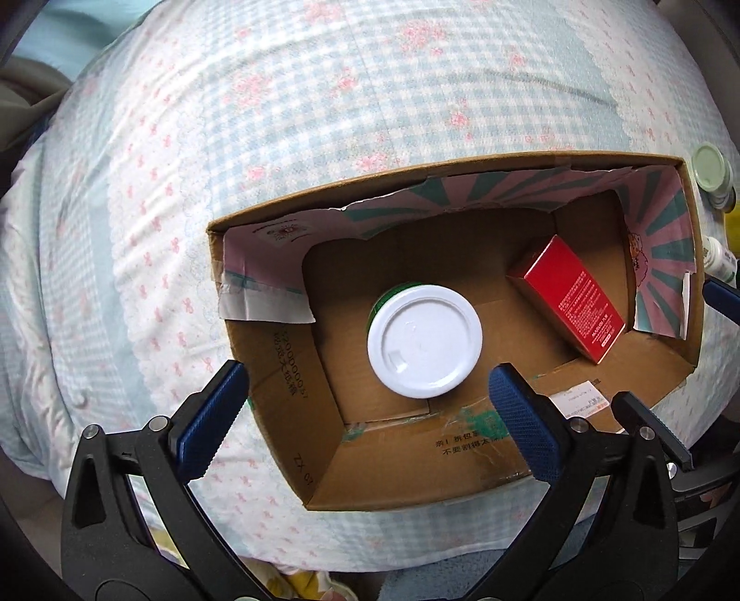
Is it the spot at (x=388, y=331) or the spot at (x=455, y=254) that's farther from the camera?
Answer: The spot at (x=455, y=254).
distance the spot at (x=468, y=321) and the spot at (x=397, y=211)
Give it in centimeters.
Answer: 7.5 centimeters.
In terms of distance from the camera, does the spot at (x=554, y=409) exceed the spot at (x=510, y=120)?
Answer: Nope.
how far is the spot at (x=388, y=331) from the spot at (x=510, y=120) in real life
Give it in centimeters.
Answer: 19.9 centimeters.
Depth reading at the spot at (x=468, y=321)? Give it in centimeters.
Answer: 15.8 centimeters.
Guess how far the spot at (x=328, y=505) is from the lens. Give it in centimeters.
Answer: 12.8 centimeters.
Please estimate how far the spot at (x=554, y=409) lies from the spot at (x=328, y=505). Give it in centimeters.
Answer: 13.6 centimeters.
